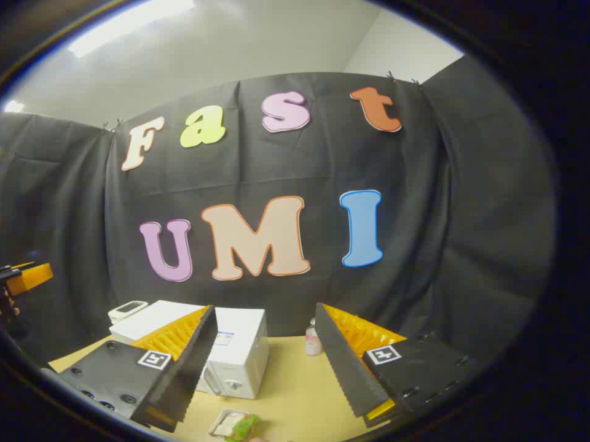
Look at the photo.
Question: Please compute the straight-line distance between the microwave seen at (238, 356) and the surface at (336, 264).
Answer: 47.9 cm

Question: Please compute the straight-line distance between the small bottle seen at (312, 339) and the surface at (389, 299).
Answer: 37.8 cm

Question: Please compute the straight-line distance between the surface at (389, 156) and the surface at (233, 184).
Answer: 62.1 cm

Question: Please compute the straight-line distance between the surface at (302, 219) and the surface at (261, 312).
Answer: 37.4 cm

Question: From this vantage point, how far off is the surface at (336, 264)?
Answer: 68.7 cm

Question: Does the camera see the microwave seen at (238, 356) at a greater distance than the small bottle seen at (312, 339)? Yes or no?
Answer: No

